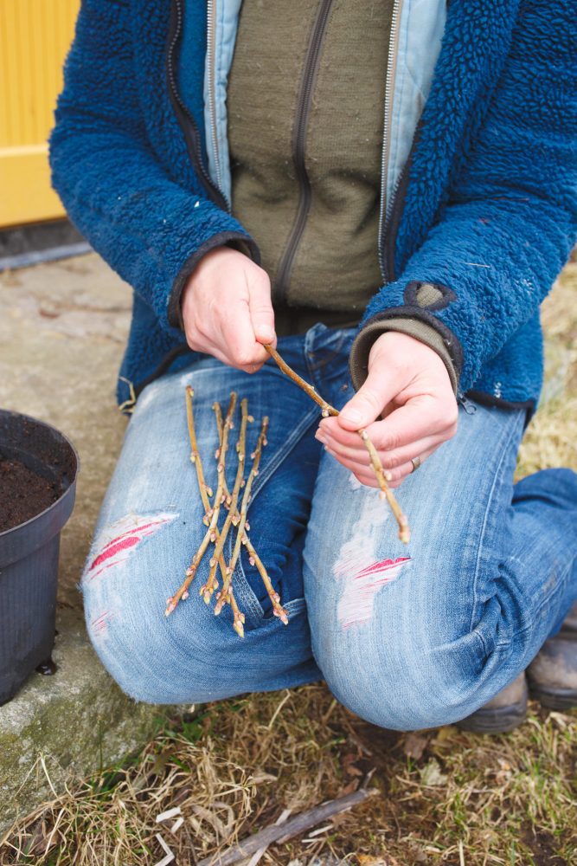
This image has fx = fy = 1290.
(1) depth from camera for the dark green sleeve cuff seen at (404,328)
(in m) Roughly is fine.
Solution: 1.1
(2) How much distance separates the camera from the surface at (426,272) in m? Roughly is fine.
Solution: 1.2
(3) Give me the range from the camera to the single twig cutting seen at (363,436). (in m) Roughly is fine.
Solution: 1.0
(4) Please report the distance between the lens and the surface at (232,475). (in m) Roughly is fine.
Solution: 1.3
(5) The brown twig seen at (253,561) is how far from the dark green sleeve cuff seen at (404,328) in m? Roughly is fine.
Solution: 0.3
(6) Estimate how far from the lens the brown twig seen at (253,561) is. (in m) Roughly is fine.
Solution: 1.2
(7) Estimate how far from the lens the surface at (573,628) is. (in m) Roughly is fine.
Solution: 1.4
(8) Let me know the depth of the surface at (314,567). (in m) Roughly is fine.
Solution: 1.3
